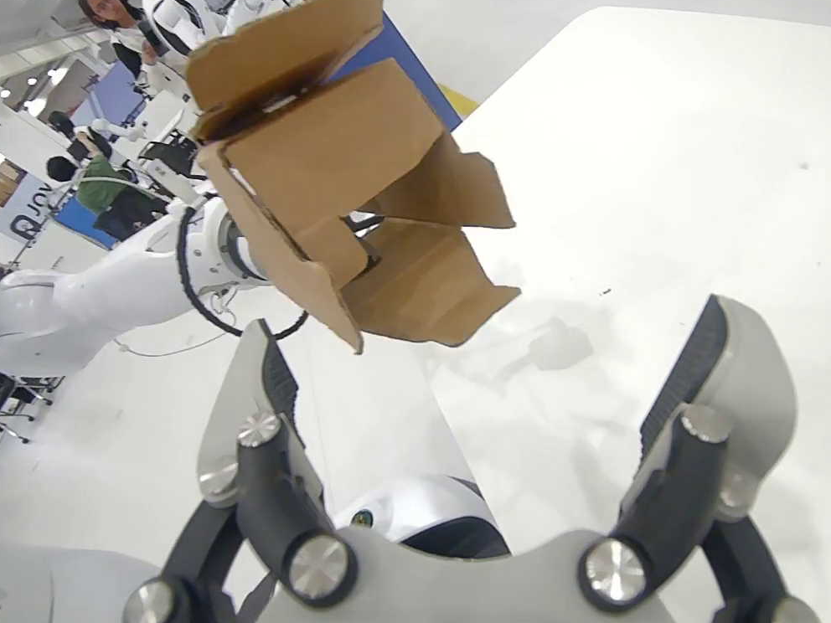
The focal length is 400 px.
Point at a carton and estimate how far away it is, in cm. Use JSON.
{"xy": [299, 151], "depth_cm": 14.4}
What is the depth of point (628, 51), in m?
0.58
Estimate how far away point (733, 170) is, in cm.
39.3
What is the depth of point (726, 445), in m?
0.07
